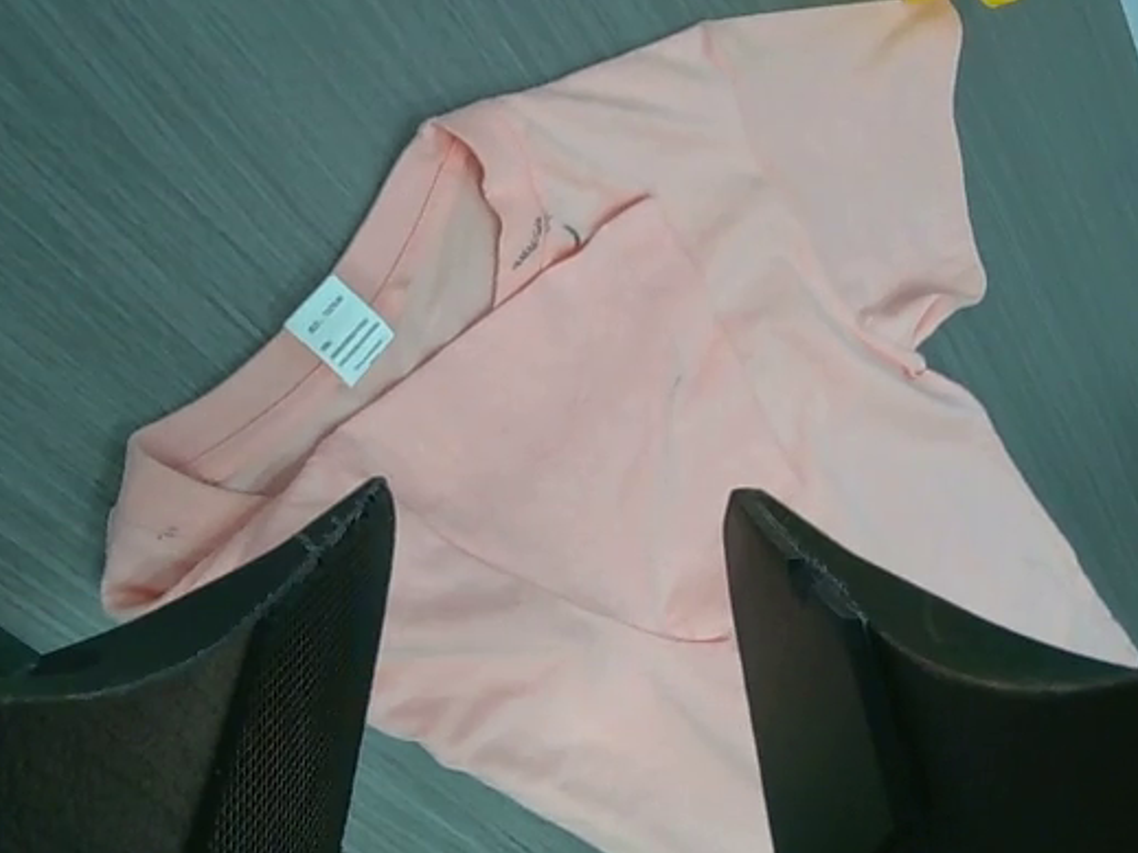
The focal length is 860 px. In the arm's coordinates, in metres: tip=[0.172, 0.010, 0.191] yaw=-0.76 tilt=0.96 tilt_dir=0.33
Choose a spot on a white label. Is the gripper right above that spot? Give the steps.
White label: pixel (332, 323)
Where the gripper would land: (285, 429)
Gap right in the image ≈ 0.017 m
Gap up in the image ≈ 0.037 m
Image right, in the arm's axes = (cos(yaw), sin(yaw)) = (cos(-0.76), sin(-0.76)) = (0.725, -0.689)
Image up, in the arm's axes = (-sin(yaw), cos(yaw)) = (0.689, 0.725)
Move = gap right · image right + gap up · image up = 0.017 · (0.725, -0.689) + 0.037 · (0.689, 0.725) = (0.038, 0.015) m
Goal = tip + move = (0.172, 0.010) + (0.038, 0.015) = (0.210, 0.025) m
Distance to move = √(0.038² + 0.015²) = 0.041 m
Lined up (within 0.02 m)? 0.041 ≥ 0.02, so no
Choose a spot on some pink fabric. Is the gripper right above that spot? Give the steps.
Pink fabric: pixel (663, 273)
Where the gripper would land: (285, 429)
Gap right in the image ≈ 0.167 m
Gap up in the image ≈ 0.062 m
Image right, in the arm's axes = (cos(yaw), sin(yaw)) = (cos(-0.76), sin(-0.76)) = (0.725, -0.689)
Image up, in the arm's axes = (-sin(yaw), cos(yaw)) = (0.689, 0.725)
Move = gap right · image right + gap up · image up = 0.167 · (0.725, -0.689) + 0.062 · (0.689, 0.725) = (0.164, -0.070) m
Goal = tip + move = (0.172, 0.010) + (0.164, -0.070) = (0.336, -0.060) m
Distance to move = √(0.164² + (-0.070)²) = 0.178 m
Lined up (within 0.02 m)? 0.178 ≥ 0.02, so no
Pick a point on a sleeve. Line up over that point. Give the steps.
Sleeve: pixel (843, 91)
Where the gripper would land: (285, 429)
Gap right in the image ≈ 0.283 m
Gap up in the image ≈ 0.160 m
Image right, in the arm's axes = (cos(yaw), sin(yaw)) = (cos(-0.76), sin(-0.76)) = (0.725, -0.689)
Image up, in the arm's axes = (-sin(yaw), cos(yaw)) = (0.689, 0.725)
Move = gap right · image right + gap up · image up = 0.283 · (0.725, -0.689) + 0.160 · (0.689, 0.725) = (0.315, -0.079) m
Goal = tip + move = (0.172, 0.010) + (0.315, -0.079) = (0.487, -0.069) m
Distance to move = √(0.315² + (-0.079)²) = 0.325 m
Lined up to begin with (within 0.02 m)? 0.325 ≥ 0.02, so no
